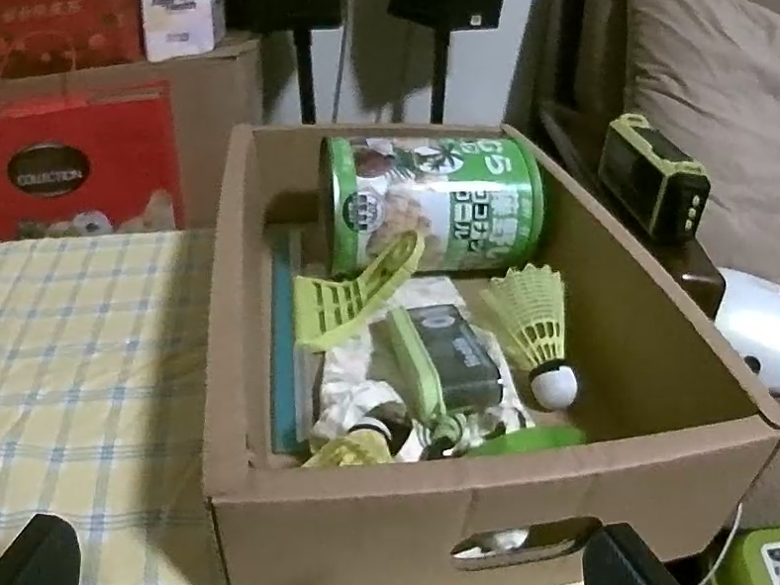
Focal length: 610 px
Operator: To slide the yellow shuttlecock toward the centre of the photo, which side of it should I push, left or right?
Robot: Right
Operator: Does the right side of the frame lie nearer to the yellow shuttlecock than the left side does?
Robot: Yes
